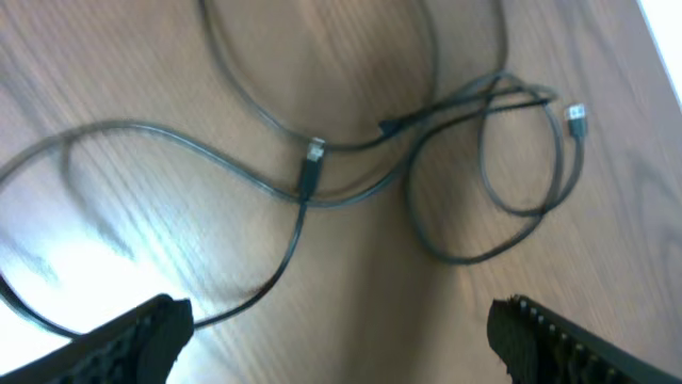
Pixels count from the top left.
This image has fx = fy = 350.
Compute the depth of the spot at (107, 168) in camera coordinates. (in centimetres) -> 22.3 cm from the camera.
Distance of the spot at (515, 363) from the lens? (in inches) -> It's about 3.5 in away.
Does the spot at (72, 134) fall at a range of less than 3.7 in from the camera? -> nope
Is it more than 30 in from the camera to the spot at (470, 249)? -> nope
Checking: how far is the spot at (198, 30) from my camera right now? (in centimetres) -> The camera is 23.9 cm from the spot at (198, 30).
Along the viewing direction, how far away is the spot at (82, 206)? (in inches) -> 8.6 in.
